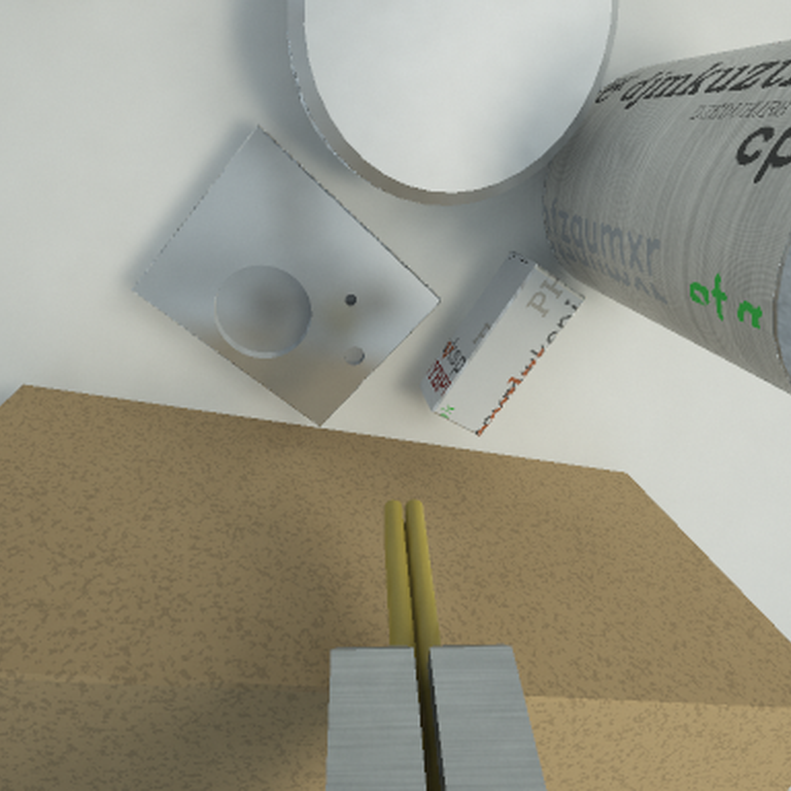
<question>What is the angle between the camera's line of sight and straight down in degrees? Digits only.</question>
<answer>28</answer>
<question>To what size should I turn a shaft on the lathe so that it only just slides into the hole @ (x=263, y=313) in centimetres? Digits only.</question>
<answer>3</answer>
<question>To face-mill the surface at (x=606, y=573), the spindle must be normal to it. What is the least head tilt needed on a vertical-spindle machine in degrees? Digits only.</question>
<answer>90</answer>
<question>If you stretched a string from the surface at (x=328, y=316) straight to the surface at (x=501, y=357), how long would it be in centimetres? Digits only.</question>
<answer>6</answer>
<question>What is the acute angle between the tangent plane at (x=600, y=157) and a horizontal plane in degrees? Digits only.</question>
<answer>90</answer>
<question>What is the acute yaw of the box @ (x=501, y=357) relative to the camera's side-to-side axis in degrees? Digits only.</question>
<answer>57</answer>
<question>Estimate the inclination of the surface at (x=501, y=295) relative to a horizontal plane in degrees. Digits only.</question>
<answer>89</answer>
